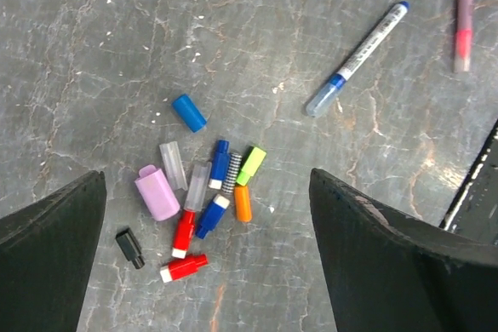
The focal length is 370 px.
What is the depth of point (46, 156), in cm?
30.0
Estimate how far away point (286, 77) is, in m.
0.33
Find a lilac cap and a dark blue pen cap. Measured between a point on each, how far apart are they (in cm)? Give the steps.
Lilac cap: pixel (153, 187), depth ≈ 29.7 cm
Dark blue pen cap: pixel (183, 105), depth ≈ 30.1 cm
Offset in the image plane ≈ 7.1 cm
Depth offset = 30.1 - 29.7 = 0.4 cm
Distance = sqrt(offset in the image plane^2 + depth offset^2) = sqrt(7.1^2 + 0.4^2) = 7.1 cm
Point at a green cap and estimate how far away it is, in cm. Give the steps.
Location: (256, 156)
Edges: (240, 185), (261, 149)
Apparent size = sqrt((261 - 240)^2 + (185 - 149)^2) = 42 px
True size ≈ 3.6 cm
Depth = focal length * true size / apparent size = 370 * 3.6 / 42 = 31.7 cm
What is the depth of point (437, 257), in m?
0.07
